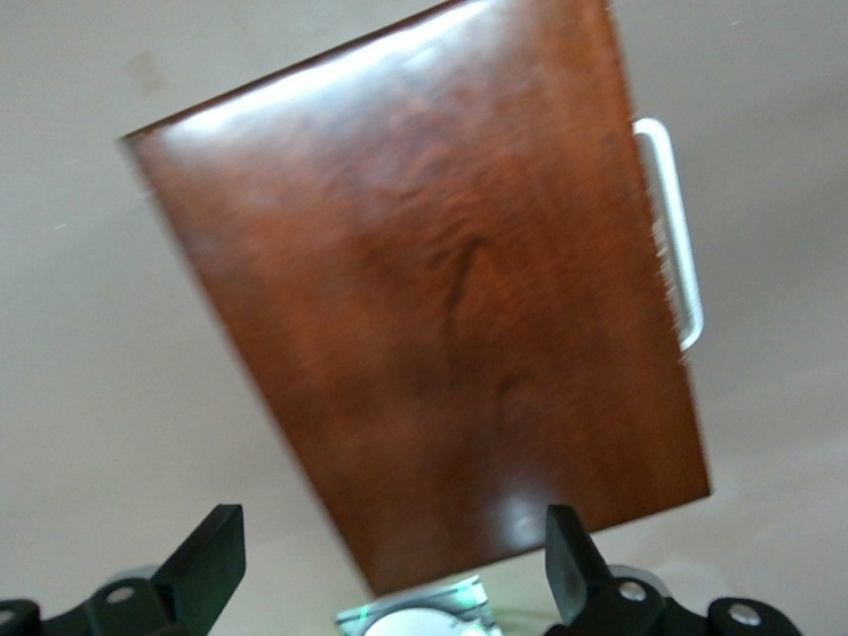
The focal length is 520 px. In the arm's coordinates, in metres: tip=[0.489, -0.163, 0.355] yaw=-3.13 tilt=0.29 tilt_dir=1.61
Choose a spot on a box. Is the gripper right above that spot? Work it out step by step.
Box: at (437, 305)
Going straight down, the gripper lands at: (407, 336)
Error right in the picture ≈ 0.018 m
Error up in the picture ≈ 0.019 m
Picture right, in the arm's axes = (cos(yaw), sin(yaw)) = (cos(-3.13), sin(-3.13)) = (-1.000, -0.012)
Picture up, in the arm's axes = (-sin(yaw), cos(yaw)) = (0.012, -1.000)
Move = error right * picture right + error up * picture up = 0.018 * (-1.000, -0.012) + 0.019 * (0.012, -1.000) = (-0.018, -0.019) m
Target = tip + move = (0.489, -0.163) + (-0.018, -0.019) = (0.471, -0.182) m
Distance to move = sqrt((-0.018)^2 + (-0.019)^2) = 0.026 m
Lined up (within 0.02 m)? 0.026 >= 0.02, so no
